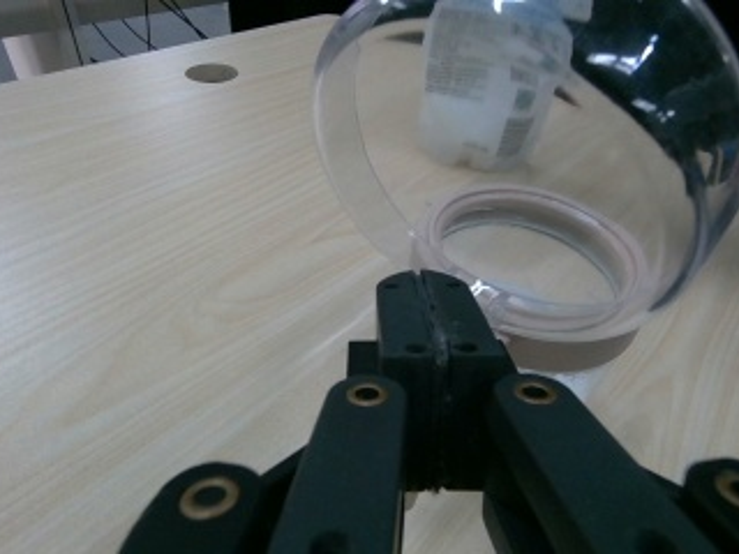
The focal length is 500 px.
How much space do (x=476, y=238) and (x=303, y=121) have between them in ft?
0.913

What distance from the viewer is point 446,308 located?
3.87 inches

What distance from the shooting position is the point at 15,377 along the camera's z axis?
218 millimetres

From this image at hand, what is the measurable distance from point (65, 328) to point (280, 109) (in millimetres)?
266

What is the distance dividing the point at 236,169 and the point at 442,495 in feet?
0.850

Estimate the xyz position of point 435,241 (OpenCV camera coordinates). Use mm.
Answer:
(23, -13, 176)

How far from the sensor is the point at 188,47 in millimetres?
520

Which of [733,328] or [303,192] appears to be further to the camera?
[303,192]

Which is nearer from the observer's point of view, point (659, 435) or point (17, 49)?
point (659, 435)

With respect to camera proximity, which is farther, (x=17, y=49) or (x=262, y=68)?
(x=17, y=49)

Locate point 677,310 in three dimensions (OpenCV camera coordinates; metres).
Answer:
(0.180, 0.019, 0.287)

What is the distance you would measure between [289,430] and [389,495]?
166 millimetres

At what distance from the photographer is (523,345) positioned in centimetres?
12.6

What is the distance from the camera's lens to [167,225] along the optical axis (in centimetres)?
30.4

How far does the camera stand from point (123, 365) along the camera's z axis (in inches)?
8.97

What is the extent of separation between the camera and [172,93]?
0.438m

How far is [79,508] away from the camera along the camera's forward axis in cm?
18.2

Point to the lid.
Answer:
(534, 139)
